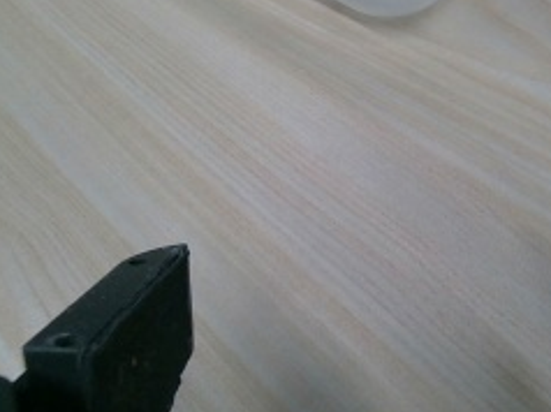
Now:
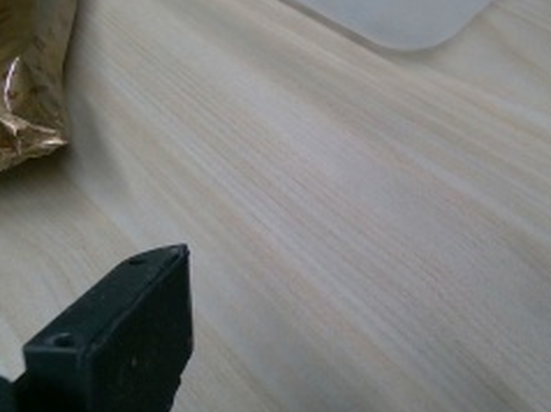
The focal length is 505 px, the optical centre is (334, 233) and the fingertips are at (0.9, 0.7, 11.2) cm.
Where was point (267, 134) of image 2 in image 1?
[244, 105]
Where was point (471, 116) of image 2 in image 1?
[454, 83]
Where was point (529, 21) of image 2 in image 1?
out of view
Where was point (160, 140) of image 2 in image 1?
[135, 112]
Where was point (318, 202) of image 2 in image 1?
[296, 173]
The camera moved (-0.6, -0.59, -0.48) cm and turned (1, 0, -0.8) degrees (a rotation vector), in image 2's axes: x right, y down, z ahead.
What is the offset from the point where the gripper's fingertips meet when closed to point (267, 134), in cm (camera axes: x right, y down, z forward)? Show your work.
In image 1: (244, 105)
Lens distortion: small
With the camera's turn undone = (244, 105) rotated by (-1, 0, 0.8) degrees = (246, 113)
Parallax in x = 246 - 267 = -21 px
Pixels from centre = 246 - 334 = -88 px
Depth = (focal length * move right - pixels from centre * move ahead) / parallax = (505 * (-0.6) - (-88) * (-0.48)) / (-21) = (-303 - 42.24) / (-21) = -345.24 / (-21) = 16.4 cm
Right of the camera = (x - centre x) * depth / focal length = (267 - 334) * 16.4 / 505 = -2.2 cm
Down from the camera = (y - centre y) * depth / focal length = (134 - 233) * 16.4 / 505 = -3.2 cm
Offset = (right, down, depth) - fingertips = (-2.2, -3.2, 16.4) - (0.9, 0.7, 11.2) = (-3.1, -3.9, 5.2) cm
Would the fingertips close on that exact spot? no
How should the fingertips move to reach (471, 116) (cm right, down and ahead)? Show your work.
In image 1: (454, 83)
Lens distortion: small
With the camera's turn undone = (454, 83) rotated by (-1, 0, 0.8) degrees = (455, 94)
Parallax in y = 94 - 116 = -22 px
Pixels from centre = 94 - 233 = -139 px
Depth = (focal length * move down - pixels from centre * move ahead) / parallax = (505 * (-0.59) - (-139) * (-0.48)) / (-22) = (-297.95 - 66.72) / (-22) = -364.67 / (-22) = 16.6 cm
Right of the camera = (x - centre x) * depth / focal length = (471 - 334) * 16.6 / 505 = 4.5 cm
Down from the camera = (y - centre y) * depth / focal length = (116 - 233) * 16.6 / 505 = -3.8 cm
Offset = (right, down, depth) - fingertips = (4.5, -3.8, 16.6) - (0.9, 0.7, 11.2) = (3.6, -4.5, 5.4) cm
Would the fingertips close on that exact spot? no
